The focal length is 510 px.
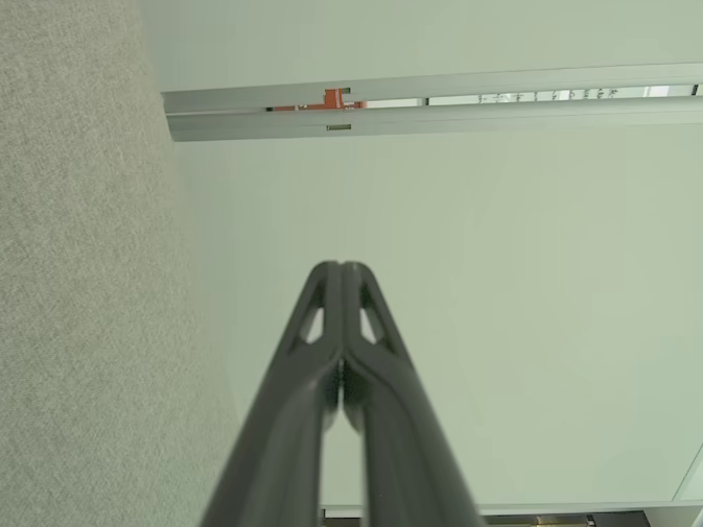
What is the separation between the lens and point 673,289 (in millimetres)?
915

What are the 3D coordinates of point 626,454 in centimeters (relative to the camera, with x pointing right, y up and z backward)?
(62.9, -43.7, -119.2)

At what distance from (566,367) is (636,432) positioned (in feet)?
0.988

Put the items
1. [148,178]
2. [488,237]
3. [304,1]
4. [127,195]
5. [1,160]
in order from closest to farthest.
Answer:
[1,160] → [127,195] → [148,178] → [304,1] → [488,237]

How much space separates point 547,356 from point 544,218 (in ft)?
1.024

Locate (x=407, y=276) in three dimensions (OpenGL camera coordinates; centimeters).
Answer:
(9.7, -2.0, -87.9)

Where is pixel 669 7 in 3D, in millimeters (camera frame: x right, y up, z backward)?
(404, 326, -644)

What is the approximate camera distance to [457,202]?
80.3 centimetres

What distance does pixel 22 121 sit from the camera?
207 millimetres

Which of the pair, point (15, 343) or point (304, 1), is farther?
point (304, 1)

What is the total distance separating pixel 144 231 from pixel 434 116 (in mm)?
507

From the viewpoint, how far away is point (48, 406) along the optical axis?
0.223 m

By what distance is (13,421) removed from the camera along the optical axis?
0.200 metres

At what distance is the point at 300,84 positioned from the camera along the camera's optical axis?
2.260 ft

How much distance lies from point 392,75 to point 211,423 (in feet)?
1.629

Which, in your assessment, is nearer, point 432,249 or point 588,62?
point 588,62

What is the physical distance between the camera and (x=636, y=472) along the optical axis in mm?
1229

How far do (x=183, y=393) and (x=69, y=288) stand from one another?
0.546 feet

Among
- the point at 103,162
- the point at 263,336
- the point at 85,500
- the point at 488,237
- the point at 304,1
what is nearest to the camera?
the point at 85,500

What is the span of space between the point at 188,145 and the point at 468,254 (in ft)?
1.573

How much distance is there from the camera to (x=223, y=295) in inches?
35.04

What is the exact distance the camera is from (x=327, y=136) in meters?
0.733

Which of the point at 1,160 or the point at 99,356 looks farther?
the point at 99,356
